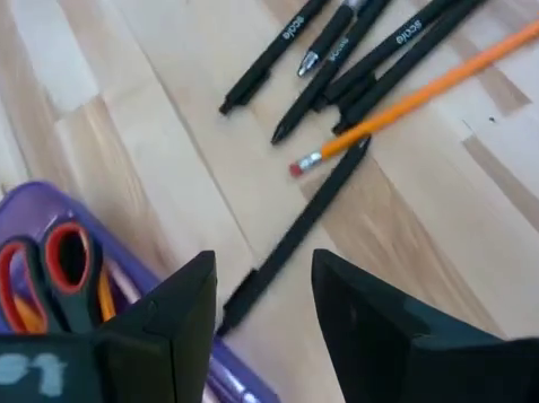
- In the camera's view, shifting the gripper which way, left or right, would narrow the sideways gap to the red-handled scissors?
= left
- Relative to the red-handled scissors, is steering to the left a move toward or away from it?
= toward
